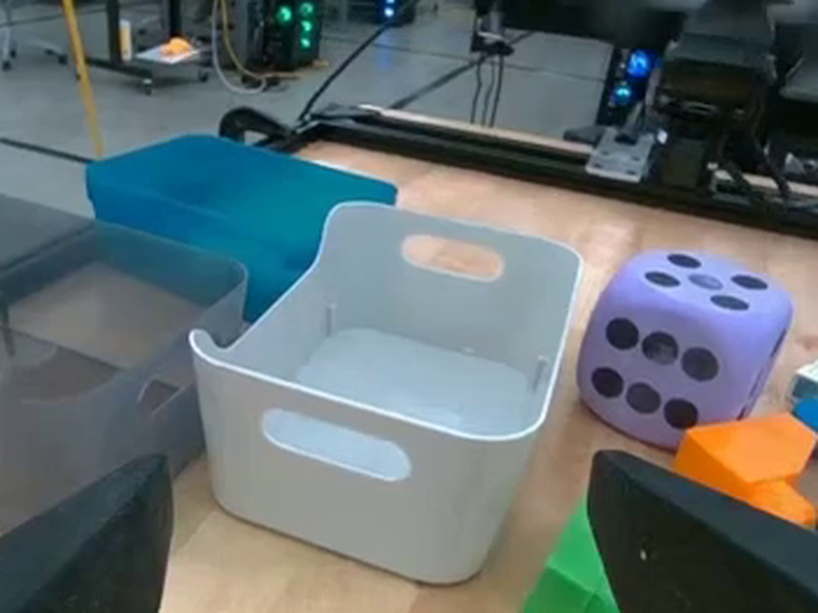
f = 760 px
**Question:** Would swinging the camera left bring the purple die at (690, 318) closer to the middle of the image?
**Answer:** no

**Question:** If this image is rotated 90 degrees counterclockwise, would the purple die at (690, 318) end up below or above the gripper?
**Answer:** above

